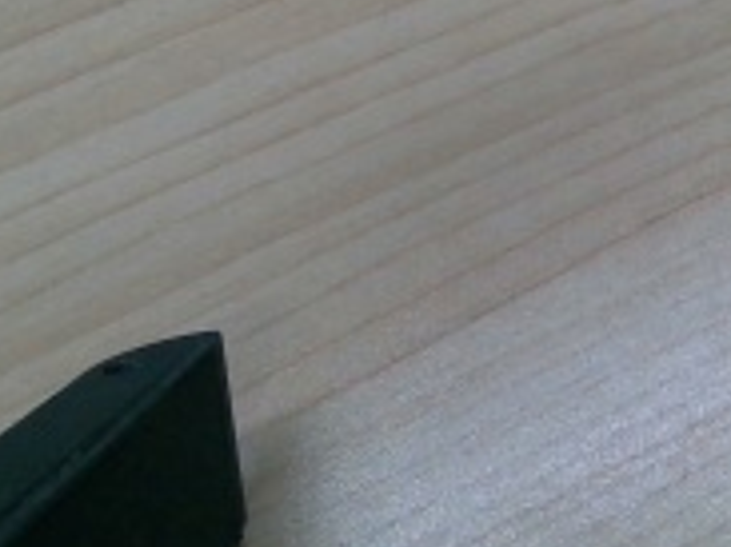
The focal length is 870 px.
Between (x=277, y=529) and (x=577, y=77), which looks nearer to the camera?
(x=277, y=529)

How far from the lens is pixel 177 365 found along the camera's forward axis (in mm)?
91

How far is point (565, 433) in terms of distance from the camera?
0.436 ft

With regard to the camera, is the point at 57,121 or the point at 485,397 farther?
the point at 57,121

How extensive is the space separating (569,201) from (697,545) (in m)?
0.064

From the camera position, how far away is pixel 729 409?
0.129 m

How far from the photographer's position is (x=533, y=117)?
164 mm

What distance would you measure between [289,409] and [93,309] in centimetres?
4.1

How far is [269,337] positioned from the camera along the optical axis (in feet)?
0.498

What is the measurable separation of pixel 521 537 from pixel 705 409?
3.6 cm

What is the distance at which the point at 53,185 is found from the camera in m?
0.176

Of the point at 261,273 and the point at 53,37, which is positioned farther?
the point at 53,37

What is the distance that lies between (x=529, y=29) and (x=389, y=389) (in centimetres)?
8.1

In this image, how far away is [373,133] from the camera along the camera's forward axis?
16.9 cm

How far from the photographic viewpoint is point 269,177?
0.552ft

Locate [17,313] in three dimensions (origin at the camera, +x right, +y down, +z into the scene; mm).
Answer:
(-58, 7, 164)

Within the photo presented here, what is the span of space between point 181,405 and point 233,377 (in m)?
0.057

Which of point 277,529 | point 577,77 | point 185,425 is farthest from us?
point 577,77

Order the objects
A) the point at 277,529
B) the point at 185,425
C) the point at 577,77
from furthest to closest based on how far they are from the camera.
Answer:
the point at 577,77 → the point at 277,529 → the point at 185,425

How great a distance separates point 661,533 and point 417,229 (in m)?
0.067

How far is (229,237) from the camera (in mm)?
163

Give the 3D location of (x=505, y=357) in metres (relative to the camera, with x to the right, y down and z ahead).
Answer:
(0.023, 0.014, 0.141)

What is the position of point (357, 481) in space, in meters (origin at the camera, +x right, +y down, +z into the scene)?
(-0.001, 0.032, 0.136)
